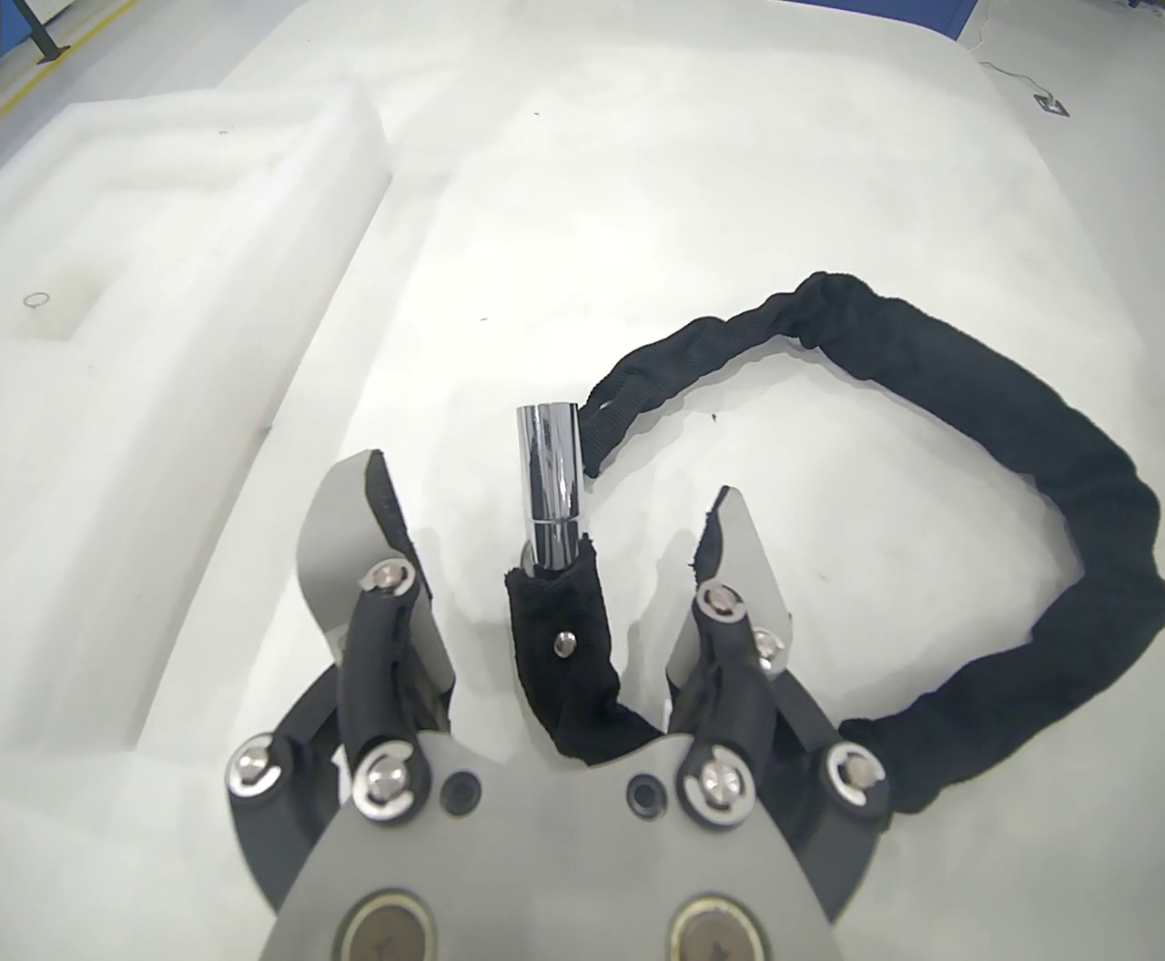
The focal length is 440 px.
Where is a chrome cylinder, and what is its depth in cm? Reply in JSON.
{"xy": [548, 429], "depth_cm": 12.2}
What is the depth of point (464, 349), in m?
0.19
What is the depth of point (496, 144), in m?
0.25
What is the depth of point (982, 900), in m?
0.11
